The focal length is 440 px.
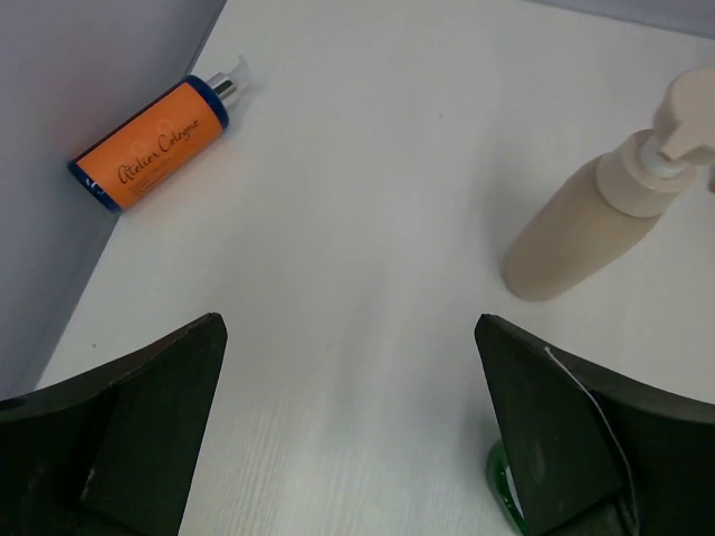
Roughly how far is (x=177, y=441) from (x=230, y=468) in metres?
0.252

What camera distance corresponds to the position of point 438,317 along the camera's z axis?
14.70 inches

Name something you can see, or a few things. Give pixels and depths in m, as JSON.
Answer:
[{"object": "orange bottle", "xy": [151, 145], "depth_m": 0.369}]

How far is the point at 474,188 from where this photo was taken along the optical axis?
0.416 metres

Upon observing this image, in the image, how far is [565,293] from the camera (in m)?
0.383

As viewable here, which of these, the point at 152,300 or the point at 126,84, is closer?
the point at 152,300

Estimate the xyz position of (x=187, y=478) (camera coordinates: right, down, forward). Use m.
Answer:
(-0.046, 0.056, 0.116)

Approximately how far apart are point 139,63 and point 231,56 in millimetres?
93

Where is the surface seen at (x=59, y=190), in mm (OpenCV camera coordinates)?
(-258, -71, 372)

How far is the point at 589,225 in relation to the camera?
0.270 meters

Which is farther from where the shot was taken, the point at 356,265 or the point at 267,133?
the point at 267,133

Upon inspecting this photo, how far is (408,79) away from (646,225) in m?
0.293

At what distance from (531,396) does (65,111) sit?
1.357 ft

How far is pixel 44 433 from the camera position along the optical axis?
2.49 inches

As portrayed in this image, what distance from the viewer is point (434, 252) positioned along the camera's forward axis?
1.290 ft

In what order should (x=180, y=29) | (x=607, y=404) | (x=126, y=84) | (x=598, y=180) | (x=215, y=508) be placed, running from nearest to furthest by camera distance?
(x=607, y=404), (x=598, y=180), (x=215, y=508), (x=126, y=84), (x=180, y=29)

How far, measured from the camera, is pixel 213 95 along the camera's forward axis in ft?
1.301

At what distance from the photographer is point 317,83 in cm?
45.6
